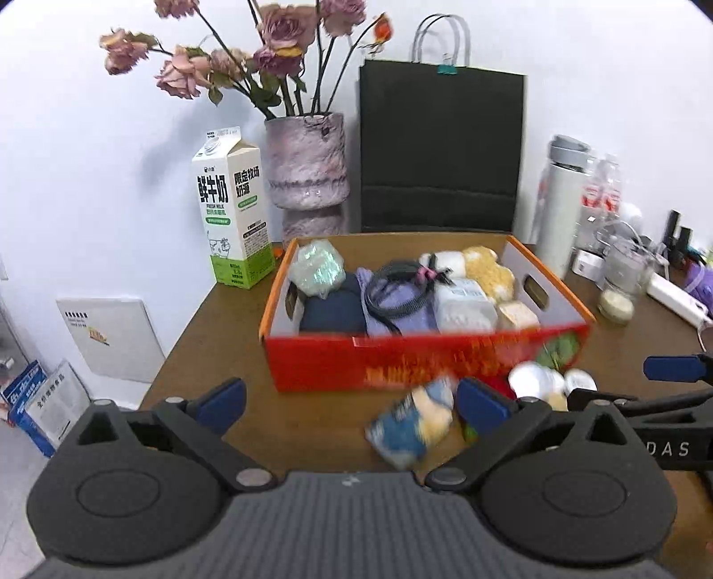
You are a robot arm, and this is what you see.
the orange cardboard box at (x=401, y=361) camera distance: 28.0 cm
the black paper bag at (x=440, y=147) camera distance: 44.2 cm
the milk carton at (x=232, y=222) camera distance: 41.6 cm
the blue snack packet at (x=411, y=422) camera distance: 25.0 cm
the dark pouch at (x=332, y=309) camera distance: 36.5 cm
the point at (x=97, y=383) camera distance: 96.8 cm
